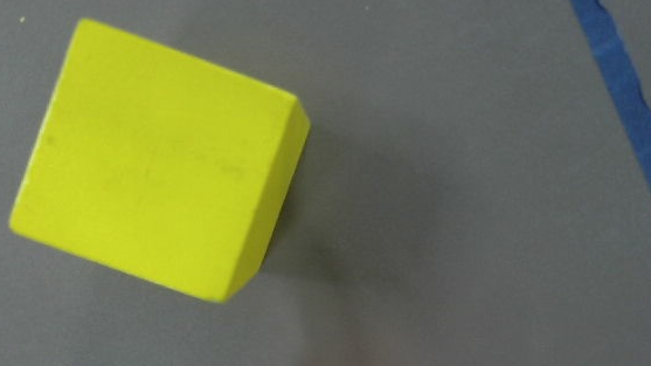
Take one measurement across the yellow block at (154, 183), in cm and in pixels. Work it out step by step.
Physical span ~ 4.9 cm
Edges: (124, 270), (199, 59)
Span in the image = sqrt((199 - 124)**2 + (270 - 59)**2) = 224 px
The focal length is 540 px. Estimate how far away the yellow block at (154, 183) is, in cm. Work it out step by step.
Depth = focal length * physical span / span in the image = 540 * 4.9 / 224 = 11.8 cm
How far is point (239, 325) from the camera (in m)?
0.17
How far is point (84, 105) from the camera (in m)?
0.12
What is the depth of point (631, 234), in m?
0.17
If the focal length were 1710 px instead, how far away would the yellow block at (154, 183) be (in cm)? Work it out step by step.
Depth = focal length * physical span / span in the image = 1710 * 4.9 / 224 = 37.4 cm
